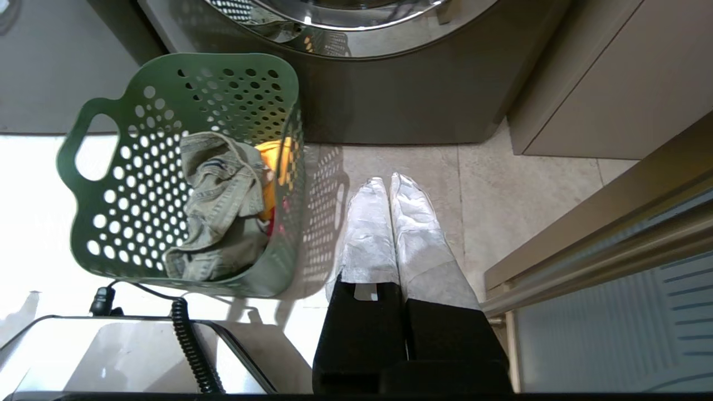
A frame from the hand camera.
The point at (234,28) is how far from the camera (meters)?
Answer:
Maybe 0.564 m.
What's the camera depth reading for the basket at (134,211) (meters)?
Answer:
It's about 0.587 m away.
Determine the distance from the basket at (134,211) to the point at (195,50). In meters, please.
Answer:
Just about 0.298 m.
If I drew a straight line from the point at (546,104) to the point at (637,204), how long would it be (meters)?
Answer:
0.453 m
How do the point at (370,31) and the point at (195,50) compare, which is closer to the camera?
Answer:
The point at (370,31) is in front.
Give me the direct distance from the point at (370,31) to the point at (234,28). In meters, please.
Answer:
They're about 0.217 m apart.
Determine whether the point at (546,104) is positioned farther from the camera than the point at (637,204). (yes/no)
Answer:
Yes
